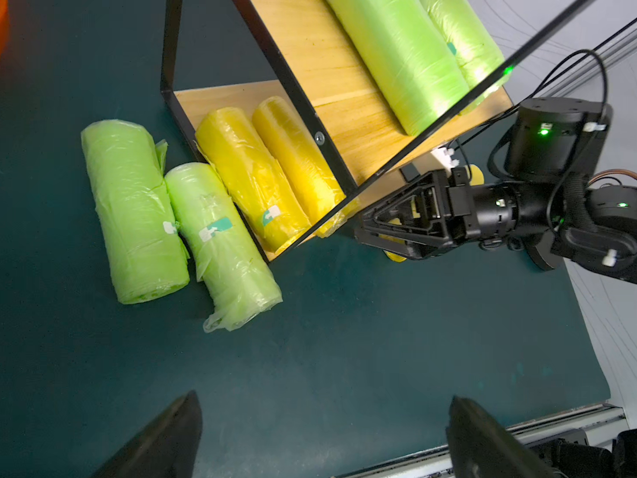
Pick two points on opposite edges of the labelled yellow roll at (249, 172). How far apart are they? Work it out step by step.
Actual size ≈ 13.1 cm
Edge pixels: (210, 112), (293, 240)
Size in the image = √((293 − 210)² + (240 − 112)²) = 153 px
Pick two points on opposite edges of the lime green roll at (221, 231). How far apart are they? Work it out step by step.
Actual size ≈ 13.8 cm
Edge pixels: (204, 163), (245, 322)
Size in the image = √((245 − 204)² + (322 − 163)²) = 164 px
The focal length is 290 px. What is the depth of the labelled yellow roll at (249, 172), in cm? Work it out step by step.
Depth = focal length × actual size ÷ size in the image = 290 × 13.1 ÷ 153 = 24.8 cm
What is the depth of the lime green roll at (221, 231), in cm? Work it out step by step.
Depth = focal length × actual size ÷ size in the image = 290 × 13.8 ÷ 164 = 24.4 cm
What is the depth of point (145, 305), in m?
0.246
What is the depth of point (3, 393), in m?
0.192
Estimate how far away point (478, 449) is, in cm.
7.2
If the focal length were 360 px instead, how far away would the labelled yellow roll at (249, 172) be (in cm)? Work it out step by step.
Depth = focal length × actual size ÷ size in the image = 360 × 13.1 ÷ 153 = 30.8 cm
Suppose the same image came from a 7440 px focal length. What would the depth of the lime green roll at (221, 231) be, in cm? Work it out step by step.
Depth = focal length × actual size ÷ size in the image = 7440 × 13.8 ÷ 164 = 626.0 cm
